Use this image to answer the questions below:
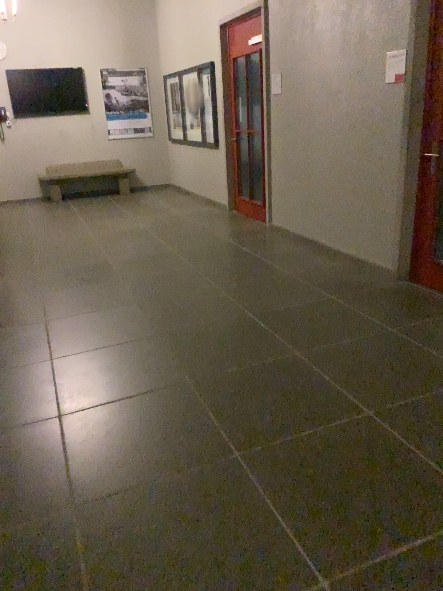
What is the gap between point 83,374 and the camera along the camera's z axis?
2.86 metres

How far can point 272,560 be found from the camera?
5.28 ft

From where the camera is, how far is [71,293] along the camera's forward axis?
420 cm

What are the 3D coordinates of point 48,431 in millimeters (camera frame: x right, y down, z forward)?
(-826, 685, 2355)

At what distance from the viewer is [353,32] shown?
4.00 meters

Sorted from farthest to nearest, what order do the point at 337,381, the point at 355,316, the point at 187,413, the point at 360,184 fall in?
the point at 360,184 > the point at 355,316 > the point at 337,381 > the point at 187,413

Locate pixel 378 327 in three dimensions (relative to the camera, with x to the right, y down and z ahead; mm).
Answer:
(1023, 251, 3178)

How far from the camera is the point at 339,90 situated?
4297 millimetres

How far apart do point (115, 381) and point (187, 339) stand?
61cm

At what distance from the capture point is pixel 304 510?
1.79m

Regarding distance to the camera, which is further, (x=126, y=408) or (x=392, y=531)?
(x=126, y=408)

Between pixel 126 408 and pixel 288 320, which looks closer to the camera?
pixel 126 408

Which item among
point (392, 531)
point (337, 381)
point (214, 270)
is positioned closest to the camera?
point (392, 531)

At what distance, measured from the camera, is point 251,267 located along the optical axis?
4555 mm

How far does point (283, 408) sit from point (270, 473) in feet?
1.52

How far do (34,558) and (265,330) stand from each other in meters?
1.95

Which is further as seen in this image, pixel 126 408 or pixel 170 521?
pixel 126 408

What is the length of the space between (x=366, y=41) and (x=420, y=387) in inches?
111

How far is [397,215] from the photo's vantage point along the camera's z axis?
3859 mm

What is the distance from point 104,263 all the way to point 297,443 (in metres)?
3.33

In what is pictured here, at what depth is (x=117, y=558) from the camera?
5.42 feet

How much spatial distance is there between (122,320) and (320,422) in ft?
5.86

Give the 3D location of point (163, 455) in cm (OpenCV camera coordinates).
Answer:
(-25, 73, 215)
